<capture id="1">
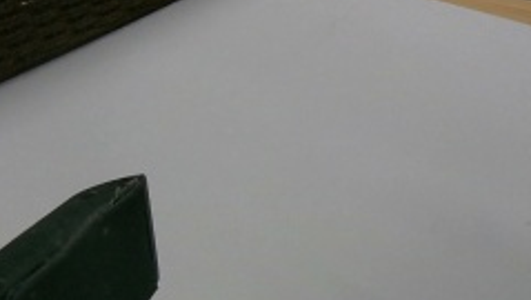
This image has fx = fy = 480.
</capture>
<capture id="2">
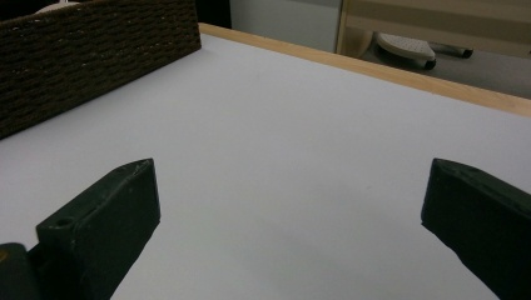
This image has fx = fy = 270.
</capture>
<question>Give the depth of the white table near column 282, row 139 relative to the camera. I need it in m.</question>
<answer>about 0.329 metres</answer>
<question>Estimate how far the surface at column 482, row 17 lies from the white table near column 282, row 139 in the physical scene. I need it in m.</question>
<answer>about 1.275 metres</answer>
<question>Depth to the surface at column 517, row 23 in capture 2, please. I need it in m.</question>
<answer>about 1.054 metres</answer>
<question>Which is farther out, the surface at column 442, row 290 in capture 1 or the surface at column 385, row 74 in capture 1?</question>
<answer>the surface at column 385, row 74 in capture 1</answer>
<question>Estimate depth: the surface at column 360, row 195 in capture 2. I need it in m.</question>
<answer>about 0.263 metres</answer>
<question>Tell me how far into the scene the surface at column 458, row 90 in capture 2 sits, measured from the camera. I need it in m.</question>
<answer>about 0.427 metres</answer>
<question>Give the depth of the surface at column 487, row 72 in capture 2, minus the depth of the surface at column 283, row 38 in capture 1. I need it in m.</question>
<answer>1.184 metres</answer>
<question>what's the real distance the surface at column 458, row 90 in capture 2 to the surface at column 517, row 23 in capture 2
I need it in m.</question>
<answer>about 1.003 metres</answer>
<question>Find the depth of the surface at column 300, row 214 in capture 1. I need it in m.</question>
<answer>about 0.280 metres</answer>
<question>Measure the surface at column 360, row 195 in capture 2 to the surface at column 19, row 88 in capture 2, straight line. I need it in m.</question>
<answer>about 0.423 metres</answer>
